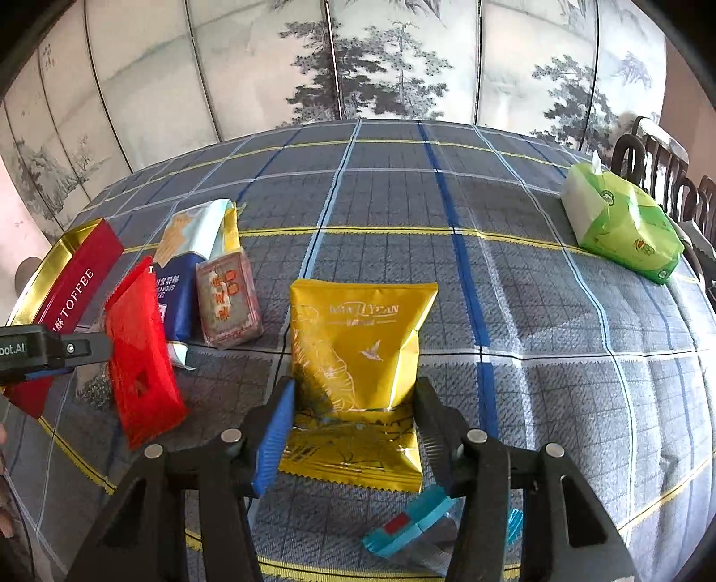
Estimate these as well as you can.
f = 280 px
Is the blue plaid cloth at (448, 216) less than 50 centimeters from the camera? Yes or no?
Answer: yes
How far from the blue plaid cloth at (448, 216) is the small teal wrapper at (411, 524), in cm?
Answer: 21.2 centimeters
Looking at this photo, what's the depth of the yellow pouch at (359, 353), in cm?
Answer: 11.0 centimeters
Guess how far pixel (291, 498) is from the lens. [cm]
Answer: 9.8 centimeters
